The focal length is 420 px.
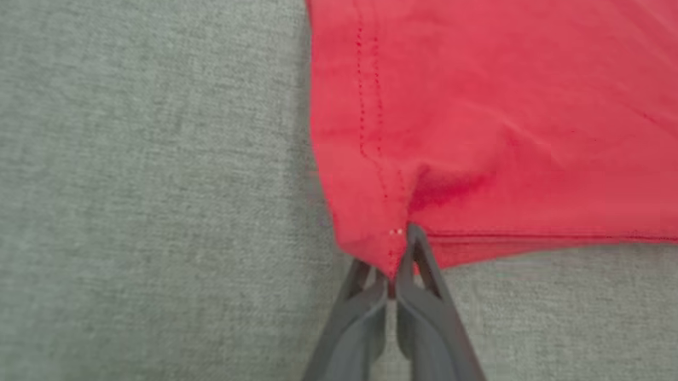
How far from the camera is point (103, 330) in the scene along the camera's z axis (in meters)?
0.091

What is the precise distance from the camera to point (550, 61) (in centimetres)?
15.3

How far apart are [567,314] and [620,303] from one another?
22 millimetres

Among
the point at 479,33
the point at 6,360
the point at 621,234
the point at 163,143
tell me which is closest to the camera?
the point at 6,360

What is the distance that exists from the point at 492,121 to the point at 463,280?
2.09 inches

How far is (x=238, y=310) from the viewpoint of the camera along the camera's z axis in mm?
97

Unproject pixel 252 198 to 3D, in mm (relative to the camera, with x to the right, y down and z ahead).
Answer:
(-21, 2, 106)

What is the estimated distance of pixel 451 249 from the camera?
11.4 cm

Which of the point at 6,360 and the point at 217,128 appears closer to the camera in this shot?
the point at 6,360

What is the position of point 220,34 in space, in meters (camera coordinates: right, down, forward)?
(-0.033, -0.044, 0.121)

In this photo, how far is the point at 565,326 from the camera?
0.114m

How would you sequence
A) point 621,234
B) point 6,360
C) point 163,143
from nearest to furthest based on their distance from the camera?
point 6,360
point 163,143
point 621,234

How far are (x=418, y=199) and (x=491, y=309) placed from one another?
3.7 centimetres

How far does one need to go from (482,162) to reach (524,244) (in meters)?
0.028

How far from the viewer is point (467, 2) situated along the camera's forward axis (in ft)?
0.506

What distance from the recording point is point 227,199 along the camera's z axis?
0.104 m

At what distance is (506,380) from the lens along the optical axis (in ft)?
0.347

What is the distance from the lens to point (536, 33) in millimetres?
158

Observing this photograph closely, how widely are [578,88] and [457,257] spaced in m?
0.091

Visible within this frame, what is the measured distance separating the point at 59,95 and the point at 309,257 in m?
0.071

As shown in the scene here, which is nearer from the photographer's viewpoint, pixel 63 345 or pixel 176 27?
pixel 63 345

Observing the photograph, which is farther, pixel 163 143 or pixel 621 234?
pixel 621 234

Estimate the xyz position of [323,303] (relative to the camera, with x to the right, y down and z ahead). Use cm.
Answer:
(-0.4, 2.7, 10.0)
